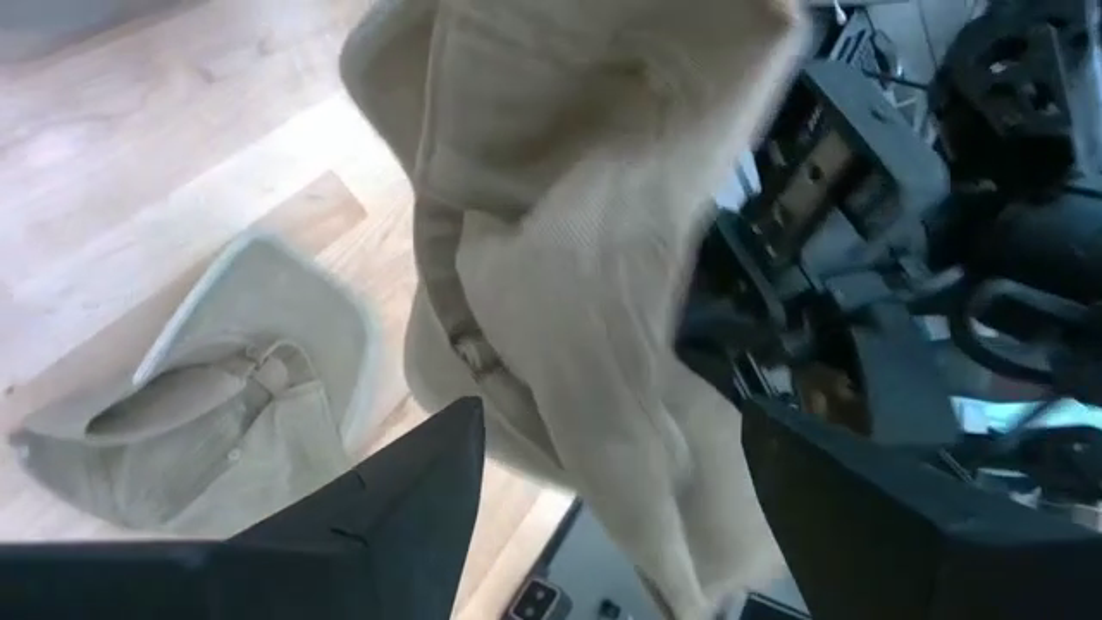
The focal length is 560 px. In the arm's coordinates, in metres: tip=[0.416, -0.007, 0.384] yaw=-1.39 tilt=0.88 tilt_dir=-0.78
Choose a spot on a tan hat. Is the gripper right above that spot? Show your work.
Tan hat: pixel (181, 450)
Spot straight below the gripper: (196, 390)
Error right in the picture: about -0.001 m
Error up in the picture: about -0.040 m
Picture right, in the arm's axes = (cos(yaw), sin(yaw)) = (cos(-1.39), sin(-1.39)) = (0.180, -0.984)
Picture up, in the arm's axes = (-sin(yaw), cos(yaw)) = (0.984, 0.180)
Move = error right * picture right + error up * picture up = -0.001 * (0.180, -0.984) + (-0.040) * (0.984, 0.180) = (-0.040, -0.006) m
New position = tip + move = (0.416, -0.007) + (-0.040, -0.006) = (0.376, -0.013) m
Distance to move = sqrt((-0.040)^2 + (-0.006)^2) = 0.040 m
Lined up (within 0.02 m)? 0.040 >= 0.02, so no
